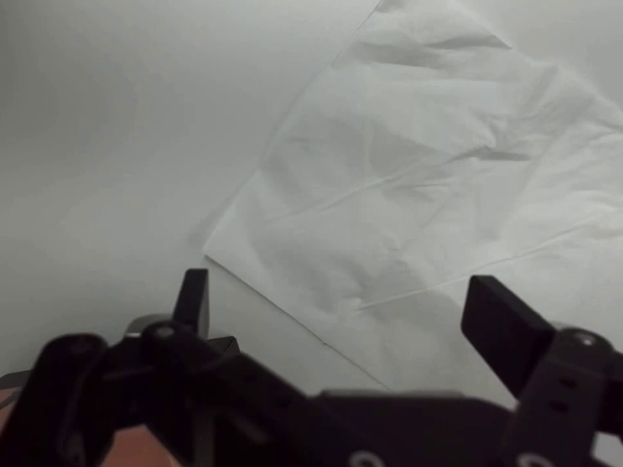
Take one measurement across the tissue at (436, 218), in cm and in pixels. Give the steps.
Real span ≈ 22.5 cm
Endpoints: (341, 353), (547, 63)
Span in the image = √((547 - 341)² + (353 - 63)²) = 356 px
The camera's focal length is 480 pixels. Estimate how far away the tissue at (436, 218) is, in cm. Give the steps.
Distance = focal length · real span / span in the image = 480 · 22.5 / 356 = 30.3 cm
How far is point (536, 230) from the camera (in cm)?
29.5
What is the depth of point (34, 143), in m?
0.381
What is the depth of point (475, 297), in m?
0.154
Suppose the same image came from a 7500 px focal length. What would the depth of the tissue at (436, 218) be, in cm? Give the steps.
Distance = focal length · real span / span in the image = 7500 · 22.5 / 356 = 474.0 cm
